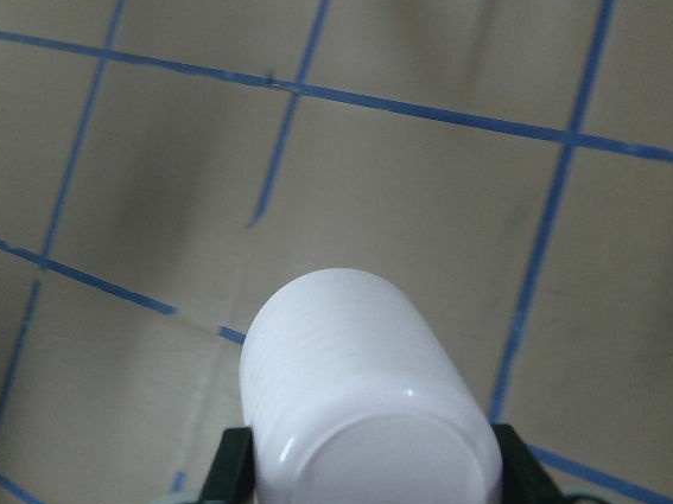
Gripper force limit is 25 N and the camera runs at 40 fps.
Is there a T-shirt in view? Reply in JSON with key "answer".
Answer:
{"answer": "no"}
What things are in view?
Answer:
A smooth whitish rounded object, dark gripper fingers, and a pale surface with blue lines are in view.
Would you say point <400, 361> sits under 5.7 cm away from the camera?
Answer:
No
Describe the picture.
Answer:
A smooth, whitish rounded object sits between dark gripper fingers in front of a pale surface crossed by blue lines.
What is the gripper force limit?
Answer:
The gripper force limit is 25 N.
